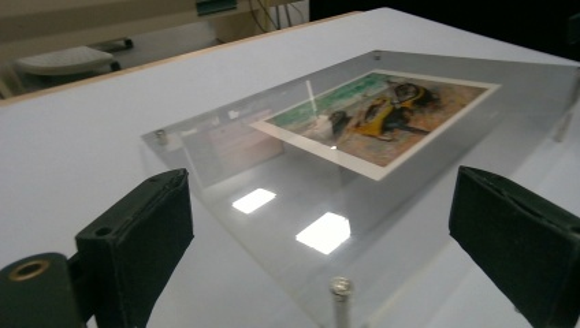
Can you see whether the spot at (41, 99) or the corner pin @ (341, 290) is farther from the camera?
spot at (41, 99)

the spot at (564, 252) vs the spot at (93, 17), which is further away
spot at (93, 17)

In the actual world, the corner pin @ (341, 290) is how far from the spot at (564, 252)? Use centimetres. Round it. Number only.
7

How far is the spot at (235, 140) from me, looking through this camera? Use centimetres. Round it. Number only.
28

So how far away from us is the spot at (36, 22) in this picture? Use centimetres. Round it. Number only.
104

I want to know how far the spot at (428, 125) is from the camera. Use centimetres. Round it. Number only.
21

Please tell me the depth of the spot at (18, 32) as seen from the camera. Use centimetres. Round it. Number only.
102

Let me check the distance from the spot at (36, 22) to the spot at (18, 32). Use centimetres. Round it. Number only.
6

